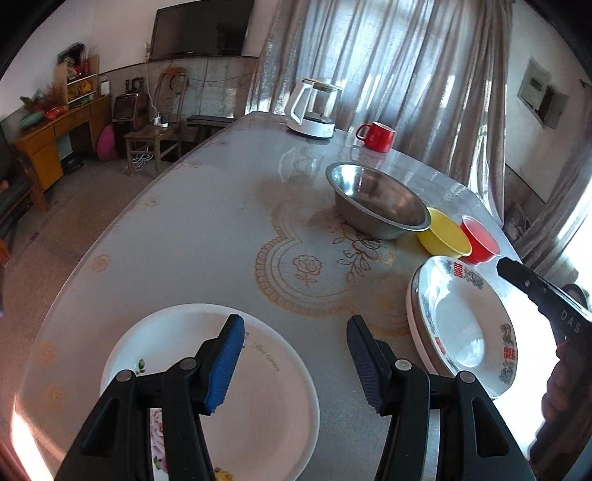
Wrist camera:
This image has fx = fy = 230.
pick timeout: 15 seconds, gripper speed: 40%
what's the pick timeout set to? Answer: 15 seconds
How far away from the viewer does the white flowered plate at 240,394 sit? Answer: 13.6 centimeters
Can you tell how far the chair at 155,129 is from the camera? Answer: 153.7 centimeters
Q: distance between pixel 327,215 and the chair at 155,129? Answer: 197.5 centimeters
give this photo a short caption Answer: dishes on a big table in a sunlit room
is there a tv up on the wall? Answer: yes, there's a tv mounted on the back wall.
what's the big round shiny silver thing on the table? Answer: a metal bowl
